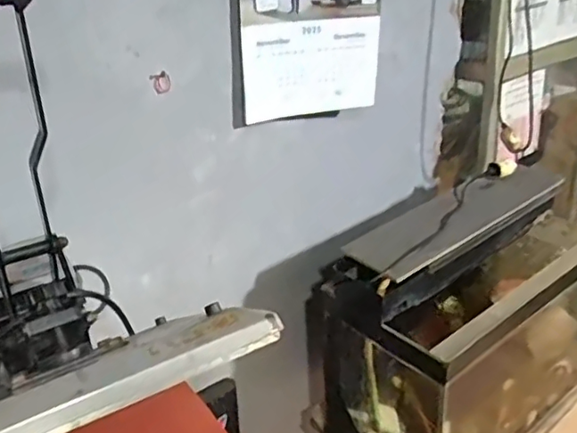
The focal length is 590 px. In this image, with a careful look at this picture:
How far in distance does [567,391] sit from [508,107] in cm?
74.2

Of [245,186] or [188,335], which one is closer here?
[188,335]

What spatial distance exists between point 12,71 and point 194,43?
0.323m

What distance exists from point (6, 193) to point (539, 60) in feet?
4.940

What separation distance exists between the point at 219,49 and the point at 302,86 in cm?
19.8

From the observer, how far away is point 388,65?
1344 mm

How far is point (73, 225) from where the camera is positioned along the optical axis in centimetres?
102.1

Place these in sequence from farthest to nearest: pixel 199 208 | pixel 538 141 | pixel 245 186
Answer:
pixel 538 141, pixel 245 186, pixel 199 208

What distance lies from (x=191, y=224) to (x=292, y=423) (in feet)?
2.329

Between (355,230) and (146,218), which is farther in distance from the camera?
(355,230)

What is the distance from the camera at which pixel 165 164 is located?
108.4 centimetres

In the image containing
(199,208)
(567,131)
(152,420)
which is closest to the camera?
(152,420)

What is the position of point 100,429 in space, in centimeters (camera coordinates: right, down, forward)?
(-23.7, 26.8, 73.3)

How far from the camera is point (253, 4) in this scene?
1.062m

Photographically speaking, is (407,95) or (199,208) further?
(407,95)

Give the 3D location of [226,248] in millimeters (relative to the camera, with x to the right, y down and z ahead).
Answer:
(-140, 71, 1322)

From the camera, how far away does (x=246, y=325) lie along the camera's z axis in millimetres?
558

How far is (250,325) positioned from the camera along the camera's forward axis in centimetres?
55.7

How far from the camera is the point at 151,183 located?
1.083m

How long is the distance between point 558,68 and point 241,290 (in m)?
1.182

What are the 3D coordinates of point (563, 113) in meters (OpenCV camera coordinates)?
(0.956, -0.363, 2.140)

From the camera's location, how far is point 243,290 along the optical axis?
133.8 centimetres

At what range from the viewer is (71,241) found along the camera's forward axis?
1016 millimetres
